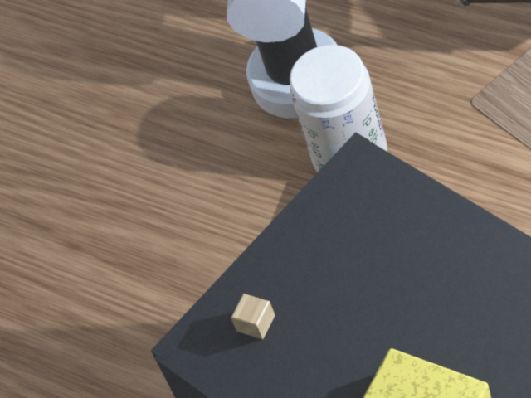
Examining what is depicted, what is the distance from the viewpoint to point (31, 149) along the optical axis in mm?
2166

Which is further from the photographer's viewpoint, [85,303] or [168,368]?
[85,303]

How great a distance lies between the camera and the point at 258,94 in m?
2.10

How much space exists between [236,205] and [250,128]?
0.340 ft

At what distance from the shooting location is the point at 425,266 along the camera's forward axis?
1597 millimetres

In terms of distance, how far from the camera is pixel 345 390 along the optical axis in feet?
5.07

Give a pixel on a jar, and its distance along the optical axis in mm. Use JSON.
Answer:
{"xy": [333, 101], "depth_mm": 1929}

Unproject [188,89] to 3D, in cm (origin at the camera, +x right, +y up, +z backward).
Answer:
(-8.8, 12.6, -216.9)

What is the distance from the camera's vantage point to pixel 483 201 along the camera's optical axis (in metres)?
2.00

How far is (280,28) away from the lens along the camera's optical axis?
1993 millimetres

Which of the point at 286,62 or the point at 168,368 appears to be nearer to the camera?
the point at 168,368

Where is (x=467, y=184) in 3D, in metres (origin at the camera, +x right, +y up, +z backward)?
(0.216, 0.016, -2.016)

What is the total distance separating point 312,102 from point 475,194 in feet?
0.70

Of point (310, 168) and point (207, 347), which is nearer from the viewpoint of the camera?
point (207, 347)

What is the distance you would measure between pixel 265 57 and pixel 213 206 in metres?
0.17

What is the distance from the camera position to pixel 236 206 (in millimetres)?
2062

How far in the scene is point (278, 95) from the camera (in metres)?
2.09

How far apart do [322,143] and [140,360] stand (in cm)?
29.7
